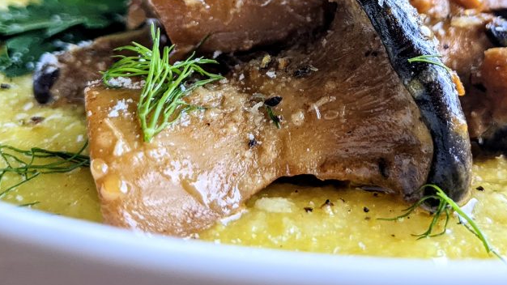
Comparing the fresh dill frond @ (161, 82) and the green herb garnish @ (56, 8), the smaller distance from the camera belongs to the fresh dill frond.
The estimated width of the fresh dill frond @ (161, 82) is 1.8 centimetres.
